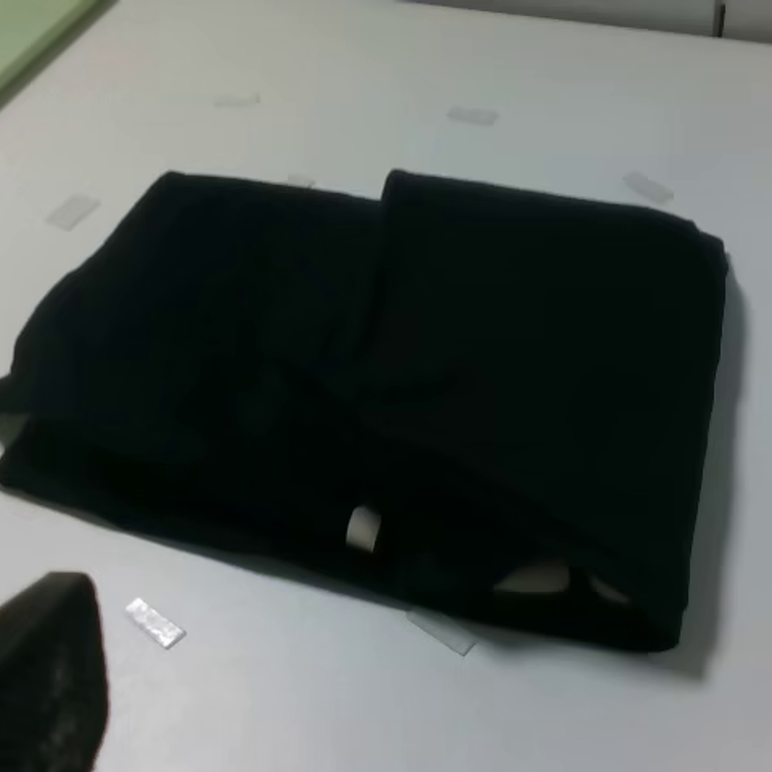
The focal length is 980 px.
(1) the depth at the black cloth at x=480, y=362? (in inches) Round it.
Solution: 17 in
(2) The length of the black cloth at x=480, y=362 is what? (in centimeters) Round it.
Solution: 32 cm
